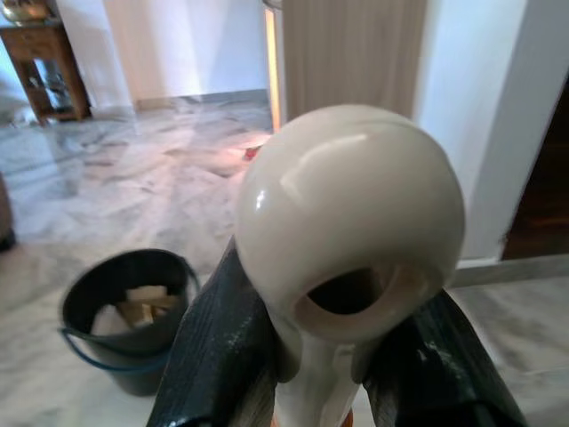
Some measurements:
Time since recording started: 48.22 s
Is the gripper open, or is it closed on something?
The gripper is closed on a cream-coloured object with a rounded end.
the broom handle at pixel (351, 214) or the spot at pixel (484, 113) nearer to camera
broom handle at pixel (351, 214)
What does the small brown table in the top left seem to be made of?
Wood
how far is the spot at pixel (484, 113) from the broom handle at pixel (351, 214) in real life
In cm, please. Digits only.
102.5
Which of the spot at pixel (548, 369) and the spot at pixel (493, 314) is at the front, depth-wise?
spot at pixel (548, 369)
I need the actual distance from the spot at pixel (548, 369) to the spot at pixel (305, 339), not the on-screen one. In cm, please. Digits only.
111.3
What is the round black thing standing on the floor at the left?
It is a bucket with some pieces inside it.
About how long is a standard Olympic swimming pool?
50 metres
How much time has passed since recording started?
48.22 seconds
